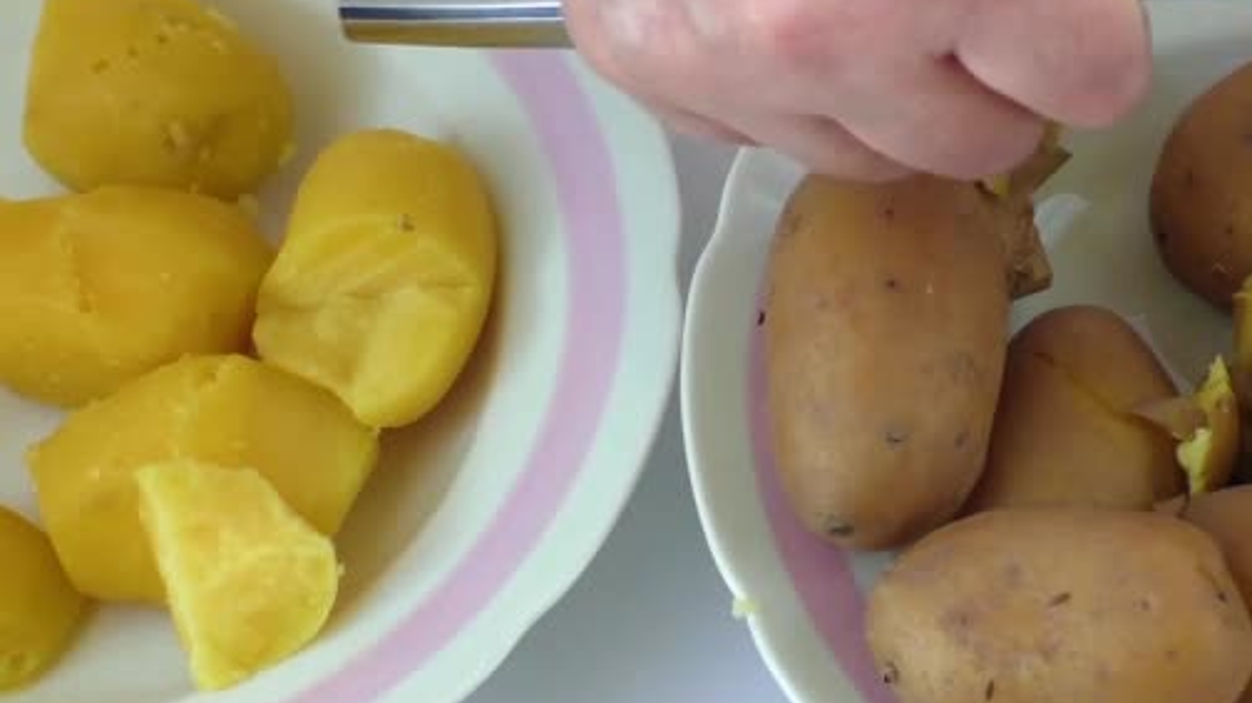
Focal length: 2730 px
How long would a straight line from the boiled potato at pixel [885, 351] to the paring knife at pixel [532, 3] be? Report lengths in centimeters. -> 9.2
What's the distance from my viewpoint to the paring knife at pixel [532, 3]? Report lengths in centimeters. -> 50.5
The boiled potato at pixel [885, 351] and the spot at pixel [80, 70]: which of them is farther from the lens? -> spot at pixel [80, 70]
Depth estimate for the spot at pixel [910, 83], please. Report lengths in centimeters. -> 44.3
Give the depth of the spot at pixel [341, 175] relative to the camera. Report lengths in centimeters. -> 56.7
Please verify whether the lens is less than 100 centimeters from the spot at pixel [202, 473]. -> Yes
